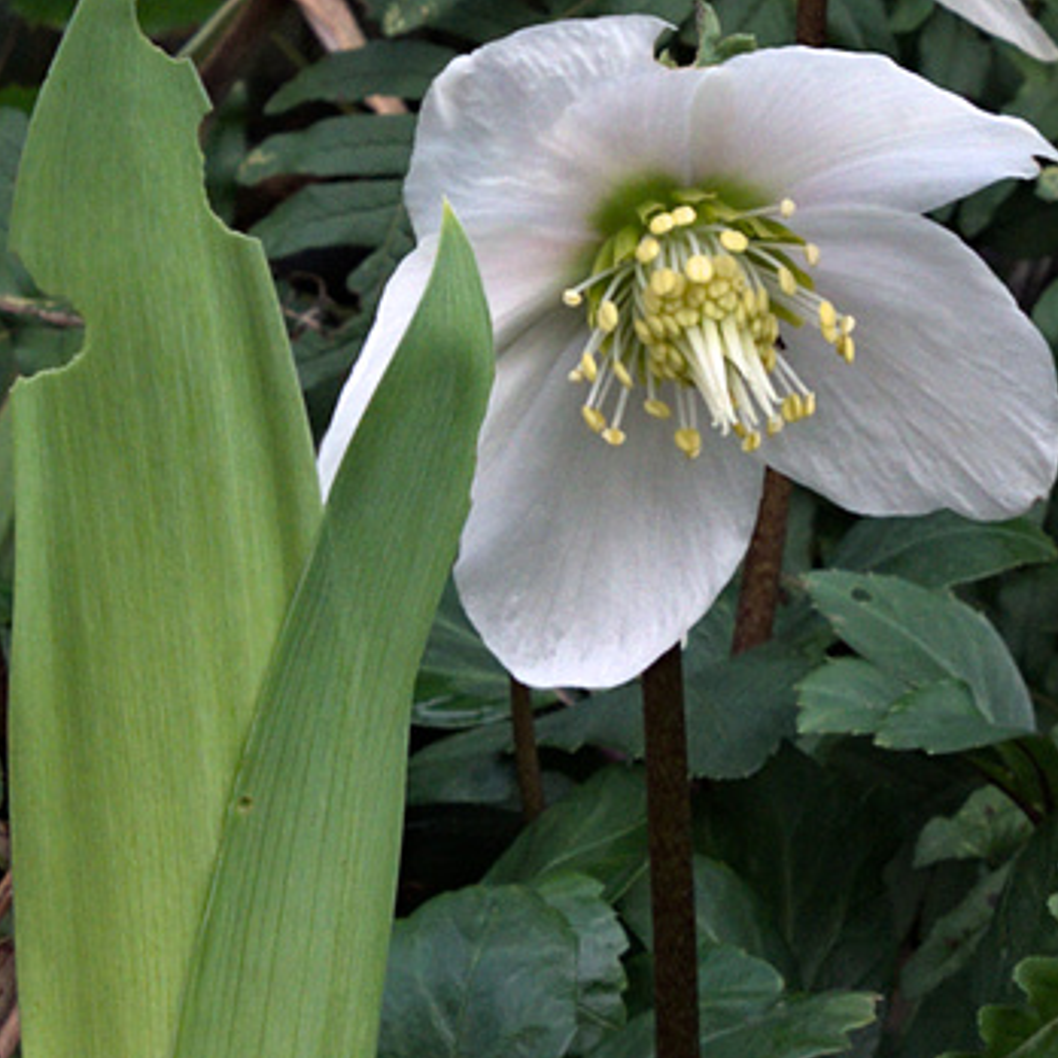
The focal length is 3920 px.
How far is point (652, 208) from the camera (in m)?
0.434
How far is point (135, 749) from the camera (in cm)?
39.9
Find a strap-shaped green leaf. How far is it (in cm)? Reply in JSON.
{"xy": [302, 992], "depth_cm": 39.5}
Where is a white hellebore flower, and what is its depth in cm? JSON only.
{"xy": [709, 320], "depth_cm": 42.4}
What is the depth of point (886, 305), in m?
0.445
